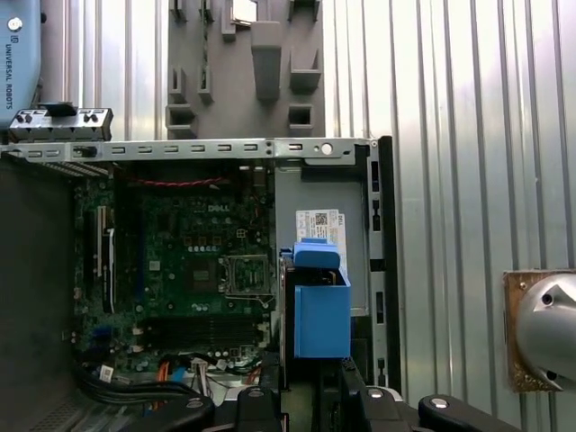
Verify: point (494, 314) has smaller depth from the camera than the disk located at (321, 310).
no
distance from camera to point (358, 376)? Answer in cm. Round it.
12 centimeters
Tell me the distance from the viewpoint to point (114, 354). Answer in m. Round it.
0.43 meters
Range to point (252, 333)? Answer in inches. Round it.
17 inches
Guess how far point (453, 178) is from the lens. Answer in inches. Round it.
19 inches
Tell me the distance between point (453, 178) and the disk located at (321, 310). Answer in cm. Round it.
42 centimeters
